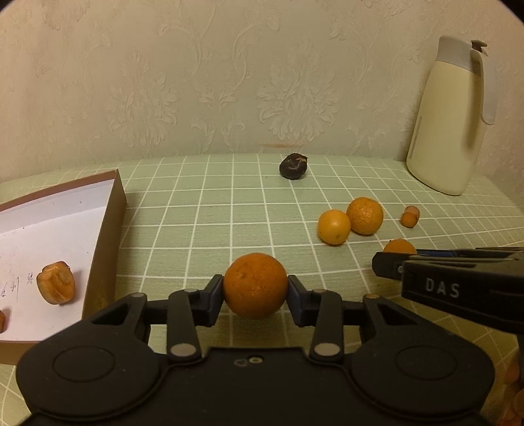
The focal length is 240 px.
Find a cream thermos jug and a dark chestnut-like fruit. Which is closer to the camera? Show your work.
Cream thermos jug: at (449, 131), depth ≈ 26.9 cm
Dark chestnut-like fruit: at (293, 166), depth ≈ 31.4 cm
Comparison: 26.9 < 31.4
Answer: cream thermos jug
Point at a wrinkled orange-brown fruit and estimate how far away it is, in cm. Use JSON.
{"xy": [56, 282], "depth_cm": 13.8}
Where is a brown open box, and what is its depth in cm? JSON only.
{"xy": [111, 210], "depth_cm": 20.2}
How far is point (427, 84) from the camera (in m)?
0.286
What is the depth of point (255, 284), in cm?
13.0
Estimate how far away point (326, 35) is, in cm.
28.9
